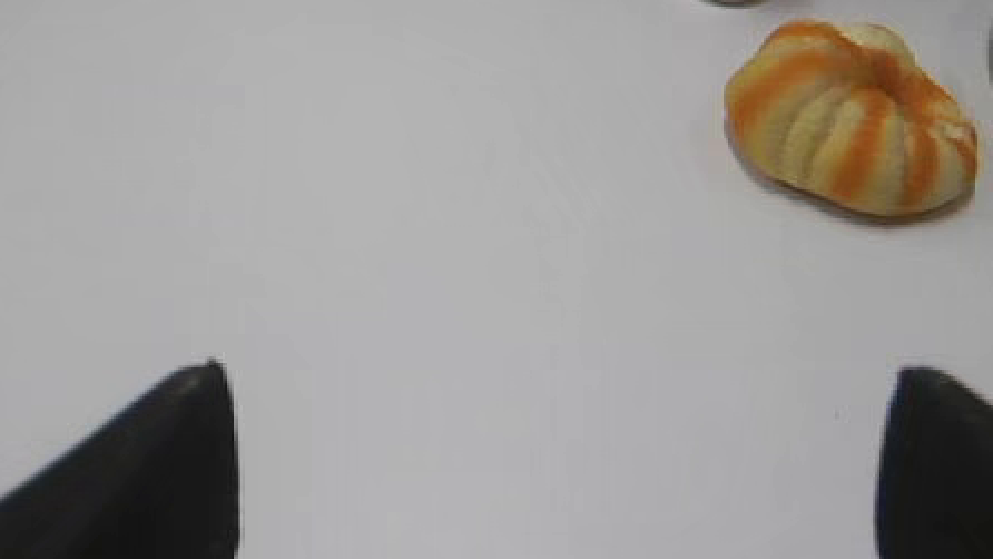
Input: Side offset from my fingertips to the croissant at pixel (833,112)? In mm, please. Just the number. Positive means right.
Output: 116
Input: How far ahead of the fingertips is the croissant at pixel (833,112), measured along the gripper's pointing direction? In mm, please. Just the number.
Output: 322
